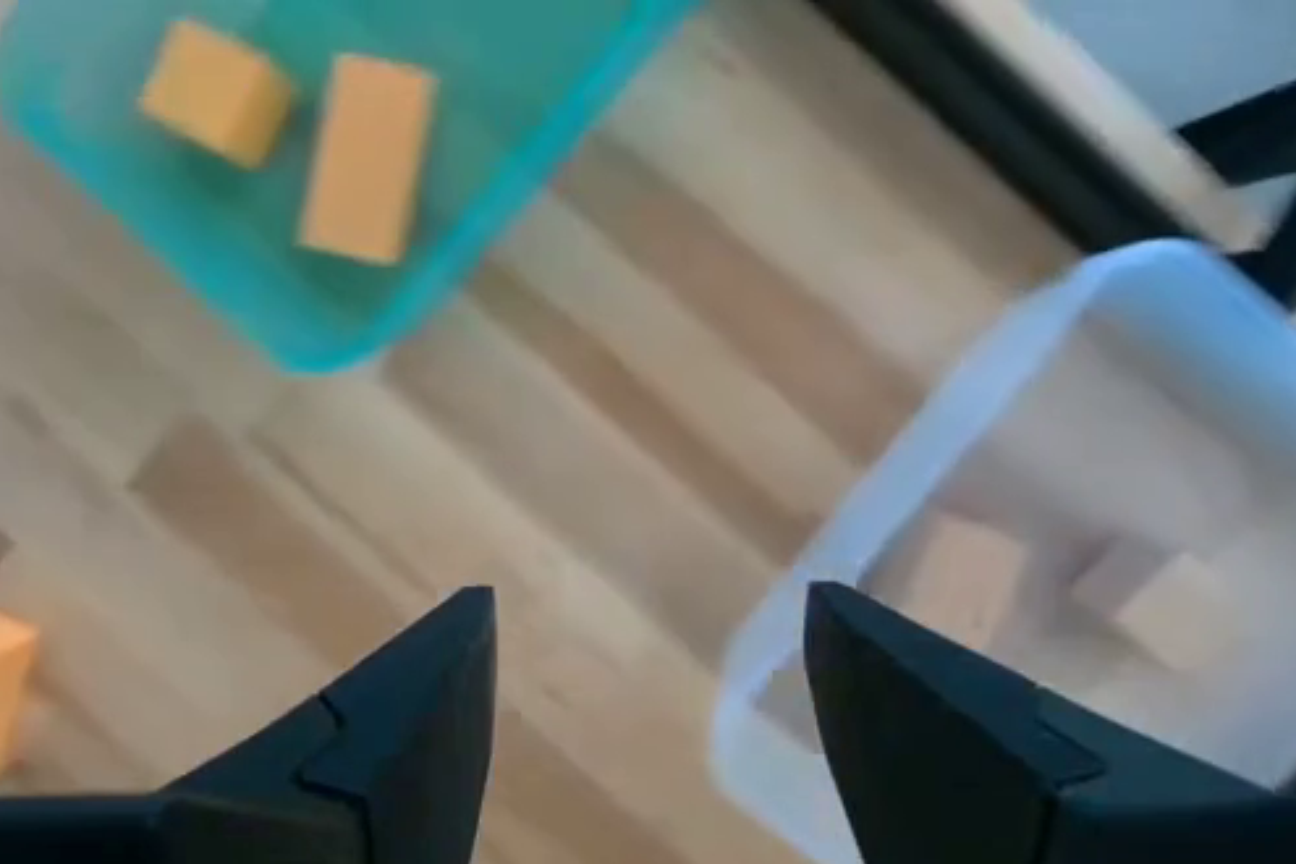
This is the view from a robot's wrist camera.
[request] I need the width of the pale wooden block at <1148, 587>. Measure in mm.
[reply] 29
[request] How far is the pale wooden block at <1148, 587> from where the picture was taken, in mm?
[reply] 258
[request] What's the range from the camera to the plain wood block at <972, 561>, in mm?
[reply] 262
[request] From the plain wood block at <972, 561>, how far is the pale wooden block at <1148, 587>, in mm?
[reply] 53
